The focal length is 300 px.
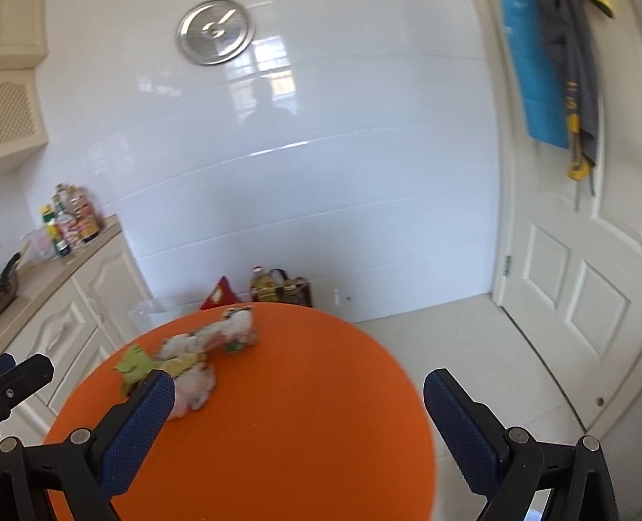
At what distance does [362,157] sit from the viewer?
1095mm

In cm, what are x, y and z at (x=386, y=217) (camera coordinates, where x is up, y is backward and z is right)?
(17.6, -121.1, 27.0)

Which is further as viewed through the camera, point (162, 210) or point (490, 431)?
point (162, 210)

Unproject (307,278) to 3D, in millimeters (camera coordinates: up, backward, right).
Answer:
(-79, -1310, -59)

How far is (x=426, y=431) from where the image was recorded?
0.258 meters

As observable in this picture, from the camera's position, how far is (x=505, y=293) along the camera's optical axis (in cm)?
127.9

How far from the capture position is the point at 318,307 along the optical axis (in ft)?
4.536

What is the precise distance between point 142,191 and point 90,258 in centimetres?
35.1

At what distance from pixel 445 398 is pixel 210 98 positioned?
45.79 inches

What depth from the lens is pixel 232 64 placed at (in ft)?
2.941

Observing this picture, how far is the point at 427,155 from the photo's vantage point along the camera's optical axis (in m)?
1.100

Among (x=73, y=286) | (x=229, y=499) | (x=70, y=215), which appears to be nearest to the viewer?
(x=229, y=499)

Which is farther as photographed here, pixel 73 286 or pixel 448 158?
pixel 448 158

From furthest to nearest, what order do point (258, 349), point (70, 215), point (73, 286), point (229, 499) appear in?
point (70, 215), point (73, 286), point (258, 349), point (229, 499)

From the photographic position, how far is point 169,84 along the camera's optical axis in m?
0.894

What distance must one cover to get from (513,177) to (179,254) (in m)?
1.464

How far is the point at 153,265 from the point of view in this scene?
1.218 meters

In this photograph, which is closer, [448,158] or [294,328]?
[294,328]

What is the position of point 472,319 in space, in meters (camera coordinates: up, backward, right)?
(-0.269, -1.303, 0.736)

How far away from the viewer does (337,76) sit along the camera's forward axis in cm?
95.2

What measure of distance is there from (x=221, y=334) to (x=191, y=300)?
3.419 ft

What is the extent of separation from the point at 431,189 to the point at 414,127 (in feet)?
0.866

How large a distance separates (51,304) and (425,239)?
1455 millimetres
